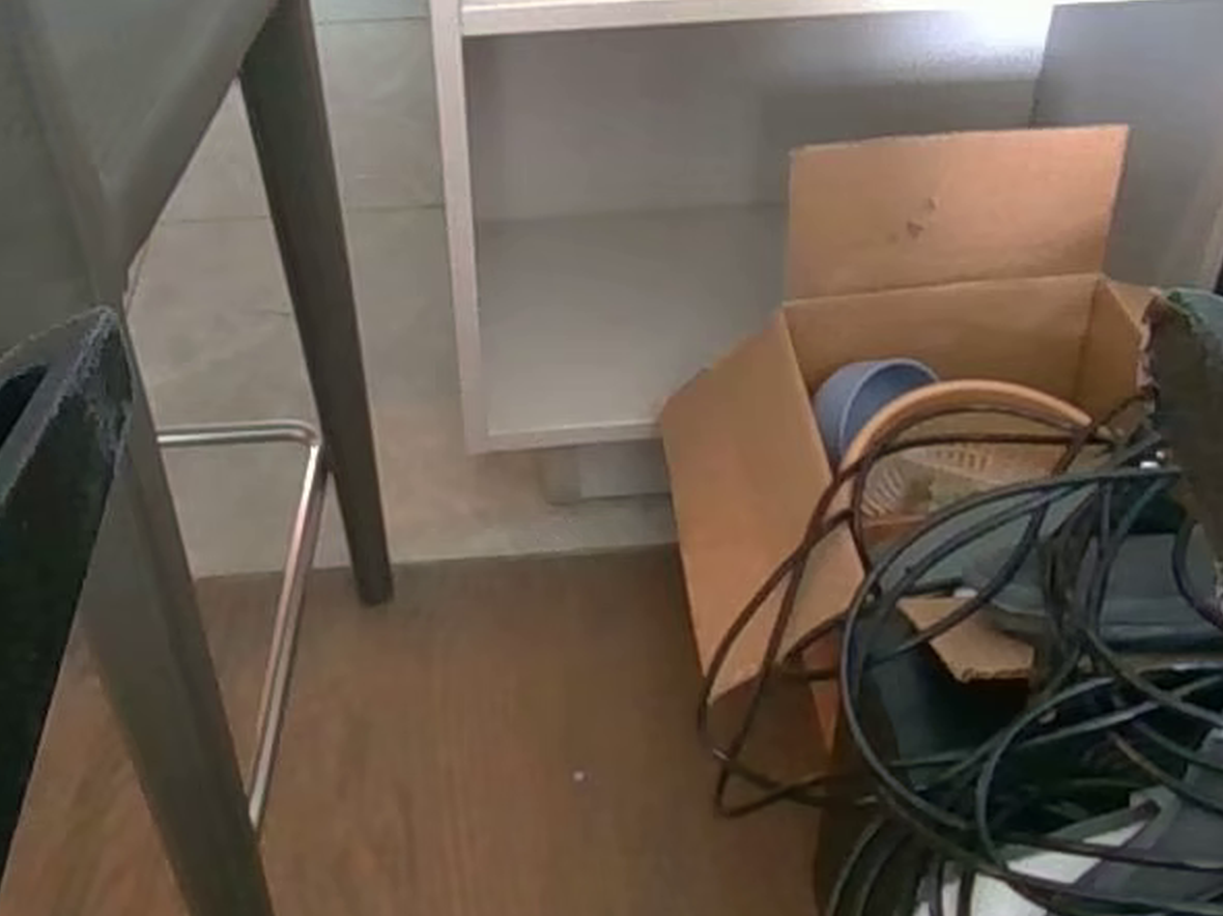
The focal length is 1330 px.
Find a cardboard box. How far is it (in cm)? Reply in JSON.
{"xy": [950, 226], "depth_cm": 89.0}
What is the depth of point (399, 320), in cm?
128.4
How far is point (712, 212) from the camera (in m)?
1.202
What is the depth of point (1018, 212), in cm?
88.4
